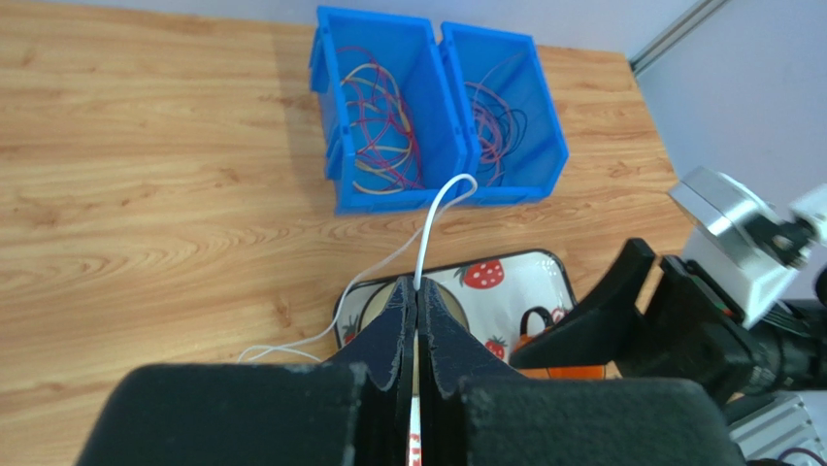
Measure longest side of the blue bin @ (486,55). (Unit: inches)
9.8 inches.

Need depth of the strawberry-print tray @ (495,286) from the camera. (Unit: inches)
23.2 inches.

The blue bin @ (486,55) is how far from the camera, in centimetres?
63.6 centimetres.

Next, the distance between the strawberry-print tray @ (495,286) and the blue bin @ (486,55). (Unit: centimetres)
34.9 centimetres.

